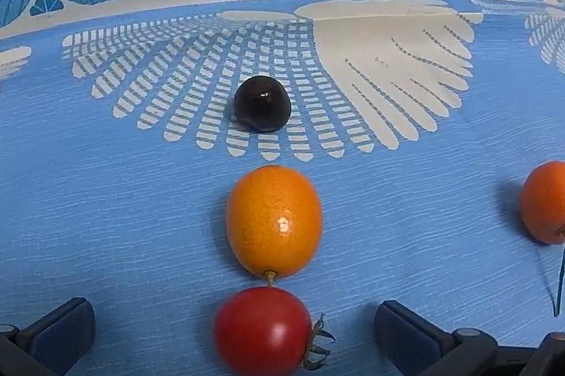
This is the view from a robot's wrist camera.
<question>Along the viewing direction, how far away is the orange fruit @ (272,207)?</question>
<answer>14.5 centimeters</answer>
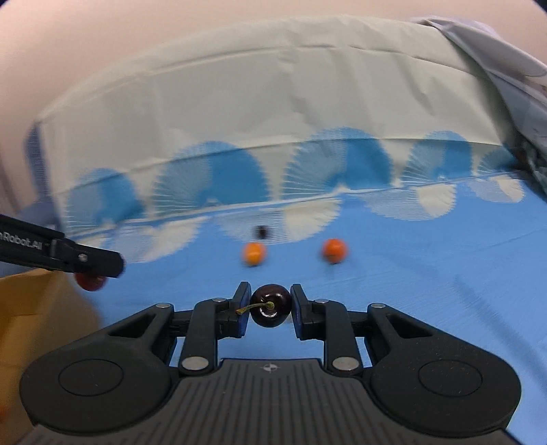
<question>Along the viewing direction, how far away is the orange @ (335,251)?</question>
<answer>38.6 centimeters</answer>
